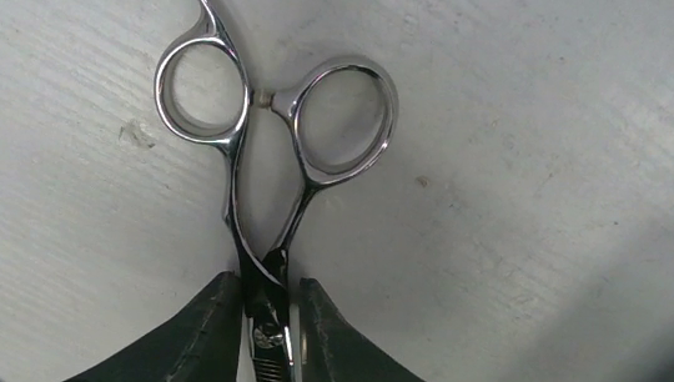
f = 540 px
estimated depth of point (371, 10): 12.3 centimeters
point (377, 216) camera depth: 14.2 centimeters
point (410, 271) depth value: 14.9 centimeters
